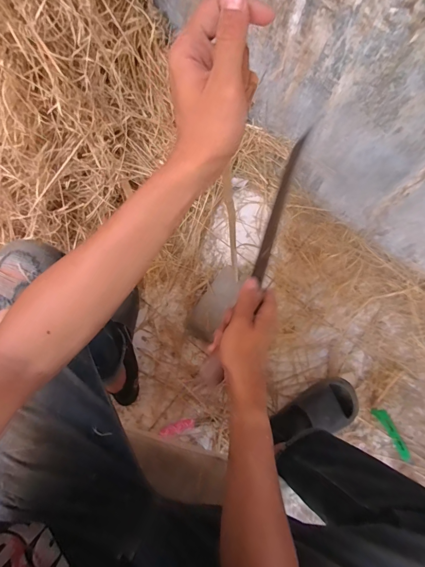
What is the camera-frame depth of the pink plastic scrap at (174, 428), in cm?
82.3
